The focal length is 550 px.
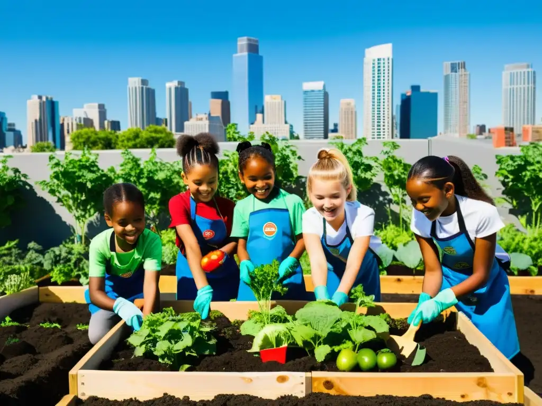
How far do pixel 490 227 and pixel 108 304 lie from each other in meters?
2.05

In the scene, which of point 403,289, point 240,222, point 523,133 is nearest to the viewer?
point 240,222

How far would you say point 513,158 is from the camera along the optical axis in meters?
8.26

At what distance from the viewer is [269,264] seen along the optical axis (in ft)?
10.9

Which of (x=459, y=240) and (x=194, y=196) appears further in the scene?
(x=194, y=196)

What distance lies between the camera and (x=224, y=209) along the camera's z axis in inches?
140

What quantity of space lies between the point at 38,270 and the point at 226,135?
3626mm

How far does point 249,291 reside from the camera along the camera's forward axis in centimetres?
340

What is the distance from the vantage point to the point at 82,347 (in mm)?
3520

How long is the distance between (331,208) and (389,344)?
0.76m

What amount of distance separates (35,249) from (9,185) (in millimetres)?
2523

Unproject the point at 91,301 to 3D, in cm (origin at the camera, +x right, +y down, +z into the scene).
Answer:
(-104, 57, 319)

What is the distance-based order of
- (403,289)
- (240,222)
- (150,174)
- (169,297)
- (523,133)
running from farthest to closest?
(523,133), (150,174), (403,289), (169,297), (240,222)

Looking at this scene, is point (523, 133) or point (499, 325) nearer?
point (499, 325)

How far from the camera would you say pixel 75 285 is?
584cm

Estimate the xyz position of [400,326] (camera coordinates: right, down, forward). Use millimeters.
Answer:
(708, 674, 3010)

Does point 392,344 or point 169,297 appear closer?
point 392,344

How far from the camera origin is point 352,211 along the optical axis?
123 inches

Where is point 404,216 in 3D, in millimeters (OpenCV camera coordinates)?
(2027, 205, 8375)

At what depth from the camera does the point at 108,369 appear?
99.7 inches

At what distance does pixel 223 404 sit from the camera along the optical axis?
2.16 m

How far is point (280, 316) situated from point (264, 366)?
398mm

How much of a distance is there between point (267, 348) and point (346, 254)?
2.78 ft
